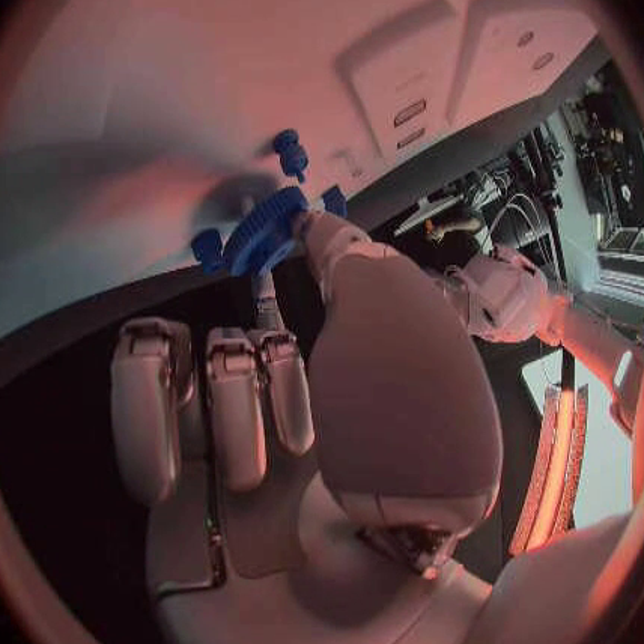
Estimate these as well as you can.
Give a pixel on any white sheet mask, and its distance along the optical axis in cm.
Not in this picture.
Of the two, pixel <155, 140> and the small blue peg seen at <288, 148>, which one is farther back?
The small blue peg seen at <288, 148>.
What is the distance between the camera and pixel <471, 113>?
~11.2 centimeters.
